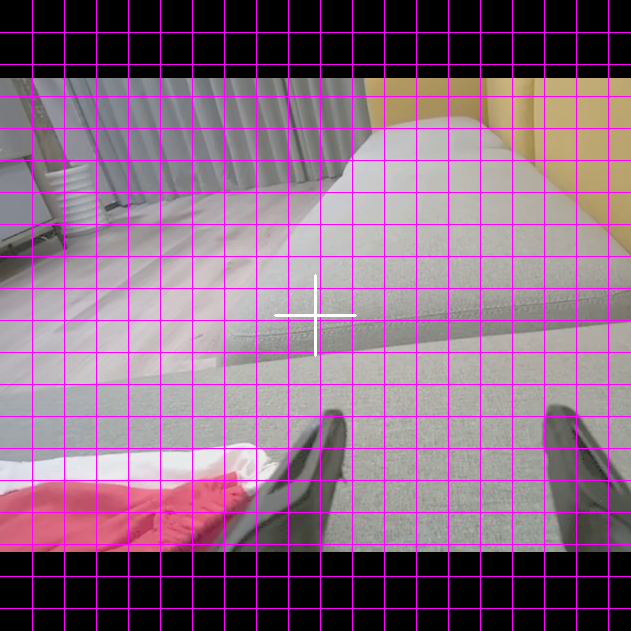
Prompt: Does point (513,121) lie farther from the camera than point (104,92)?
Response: no

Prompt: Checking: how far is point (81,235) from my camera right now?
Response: approx. 343 cm

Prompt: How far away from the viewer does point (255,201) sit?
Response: approx. 347 cm

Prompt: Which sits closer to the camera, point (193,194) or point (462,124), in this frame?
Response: point (462,124)

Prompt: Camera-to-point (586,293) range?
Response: approx. 51 cm

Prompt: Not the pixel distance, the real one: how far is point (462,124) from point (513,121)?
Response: approx. 60 cm

